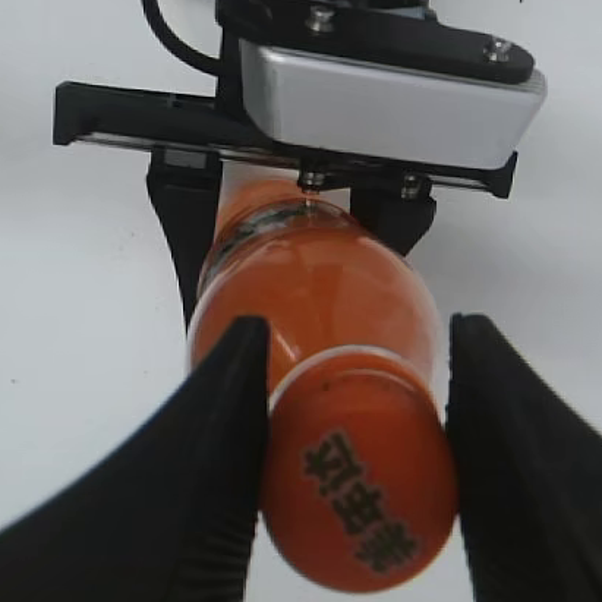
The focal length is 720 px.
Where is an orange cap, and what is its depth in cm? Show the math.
Location: (361, 484)
Edge pixels: (267, 470), (453, 470)
Size in the image = 453 − 267 = 186 px
Real size ≈ 2.8 cm
Distance from the camera = focal length × real size / size in the image = 720 × 2.8 / 186 = 10.8 cm
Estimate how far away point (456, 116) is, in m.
0.179
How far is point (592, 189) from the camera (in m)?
0.371
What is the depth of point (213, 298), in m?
0.164
